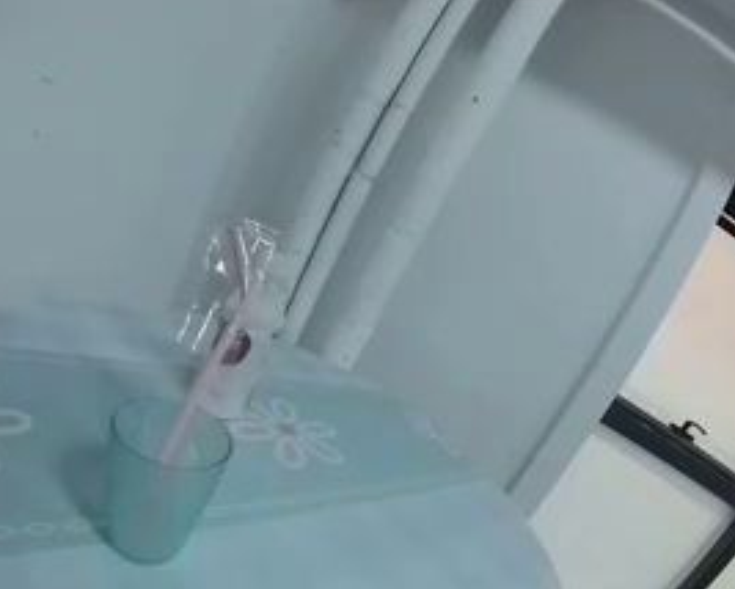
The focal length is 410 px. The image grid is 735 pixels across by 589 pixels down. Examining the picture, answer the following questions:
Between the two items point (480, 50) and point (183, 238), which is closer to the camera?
point (480, 50)

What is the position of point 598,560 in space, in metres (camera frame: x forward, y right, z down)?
(1.196, 0.877, 0.946)

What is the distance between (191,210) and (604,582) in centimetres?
185.0

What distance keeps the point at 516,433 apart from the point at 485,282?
1.322 ft

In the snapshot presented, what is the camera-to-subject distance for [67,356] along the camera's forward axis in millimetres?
421

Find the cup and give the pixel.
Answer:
(155, 483)

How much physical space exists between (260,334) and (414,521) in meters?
0.272

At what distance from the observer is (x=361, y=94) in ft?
2.799

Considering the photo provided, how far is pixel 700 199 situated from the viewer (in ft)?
2.970

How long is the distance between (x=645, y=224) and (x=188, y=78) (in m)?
1.054

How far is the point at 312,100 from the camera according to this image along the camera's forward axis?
3.511ft

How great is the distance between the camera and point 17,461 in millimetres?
250

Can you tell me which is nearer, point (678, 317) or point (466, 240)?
point (466, 240)

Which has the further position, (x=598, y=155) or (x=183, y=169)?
(x=598, y=155)

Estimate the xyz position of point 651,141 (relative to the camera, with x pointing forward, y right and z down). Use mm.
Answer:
(940, 690, -420)

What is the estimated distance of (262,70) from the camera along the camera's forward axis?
97.6 centimetres

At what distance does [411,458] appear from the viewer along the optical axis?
22.91 inches

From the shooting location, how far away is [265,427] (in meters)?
0.474
